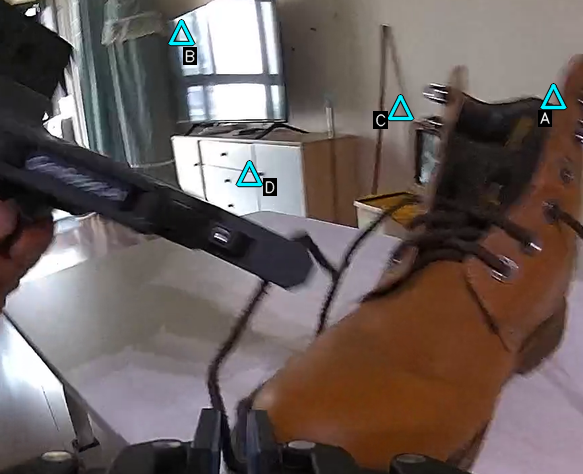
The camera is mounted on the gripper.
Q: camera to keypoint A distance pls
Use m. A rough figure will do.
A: 1.4 meters
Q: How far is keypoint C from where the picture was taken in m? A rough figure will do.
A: 2.0 meters
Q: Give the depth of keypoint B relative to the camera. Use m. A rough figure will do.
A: 3.1 meters
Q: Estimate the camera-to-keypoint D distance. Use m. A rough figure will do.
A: 2.5 meters
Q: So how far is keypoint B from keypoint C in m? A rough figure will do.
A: 1.7 meters
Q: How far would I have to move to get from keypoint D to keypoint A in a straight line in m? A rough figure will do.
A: 1.5 meters
